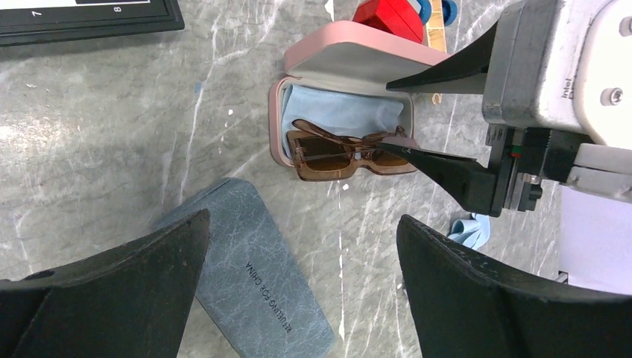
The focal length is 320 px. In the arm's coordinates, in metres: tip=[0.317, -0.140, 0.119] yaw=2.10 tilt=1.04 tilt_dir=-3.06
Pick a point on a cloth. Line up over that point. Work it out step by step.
Cloth: at (352, 115)
Where the gripper would land: (238, 207)
Gap right in the picture ≈ 0.116 m
Gap up in the picture ≈ 0.077 m
Picture right, in the arm's axes = (cos(yaw), sin(yaw)) = (cos(2.10), sin(2.10)) = (-0.505, 0.863)
Picture up, in the arm's axes = (-sin(yaw), cos(yaw)) = (-0.863, -0.505)
Move = gap right · picture right + gap up · picture up = 0.116 · (-0.505, 0.863) + 0.077 · (-0.863, -0.505) = (-0.125, 0.061) m
New position = tip + move = (0.317, -0.140) + (-0.125, 0.061) = (0.192, -0.079) m
Distance to move = √((-0.125)² + 0.061²) = 0.139 m
Already lined up (within 0.02 m)? 0.139 ≥ 0.02, so no
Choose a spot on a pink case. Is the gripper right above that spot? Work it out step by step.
Pink case: at (349, 57)
Where the gripper would land: (238, 207)
Gap right in the picture ≈ 0.064 m
Gap up in the picture ≈ 0.102 m
Picture right, in the arm's axes = (cos(yaw), sin(yaw)) = (cos(2.10), sin(2.10)) = (-0.505, 0.863)
Picture up, in the arm's axes = (-sin(yaw), cos(yaw)) = (-0.863, -0.505)
Move = gap right · picture right + gap up · picture up = 0.064 · (-0.505, 0.863) + 0.102 · (-0.863, -0.505) = (-0.120, 0.004) m
New position = tip + move = (0.317, -0.140) + (-0.120, 0.004) = (0.197, -0.136) m
Distance to move = √((-0.120)² + 0.004²) = 0.120 m
Lined up (within 0.02 m)? 0.120 ≥ 0.02, so no
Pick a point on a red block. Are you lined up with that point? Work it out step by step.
Red block: at (389, 15)
Where the gripper would land: (238, 207)
Gap right in the picture ≈ 0.134 m
Gap up in the picture ≈ 0.164 m
Picture right, in the arm's axes = (cos(yaw), sin(yaw)) = (cos(2.10), sin(2.10)) = (-0.505, 0.863)
Picture up, in the arm's axes = (-sin(yaw), cos(yaw)) = (-0.863, -0.505)
Move = gap right · picture right + gap up · picture up = 0.134 · (-0.505, 0.863) + 0.164 · (-0.863, -0.505) = (-0.209, 0.033) m
New position = tip + move = (0.317, -0.140) + (-0.209, 0.033) = (0.108, -0.107) m
Distance to move = √((-0.209)² + 0.033²) = 0.212 m
Lined up (within 0.02 m)? 0.212 ≥ 0.02, so no
